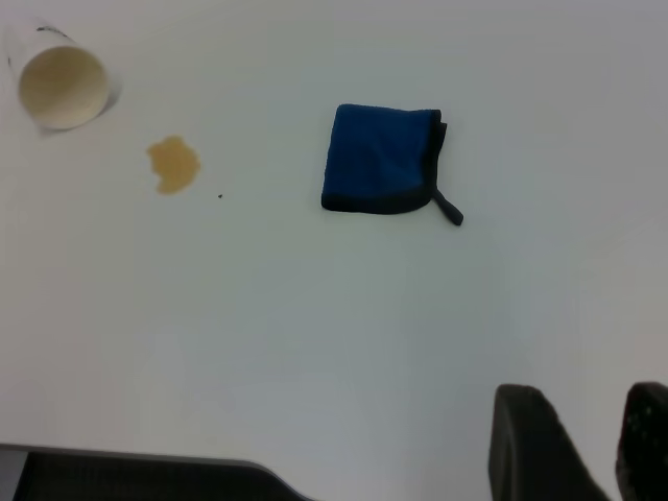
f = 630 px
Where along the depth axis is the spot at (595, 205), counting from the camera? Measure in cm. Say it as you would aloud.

fifty-seven centimetres

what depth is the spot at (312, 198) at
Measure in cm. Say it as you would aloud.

fifty-nine centimetres

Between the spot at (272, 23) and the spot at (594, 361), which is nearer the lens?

the spot at (594, 361)

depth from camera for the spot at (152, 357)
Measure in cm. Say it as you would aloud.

fifty-one centimetres

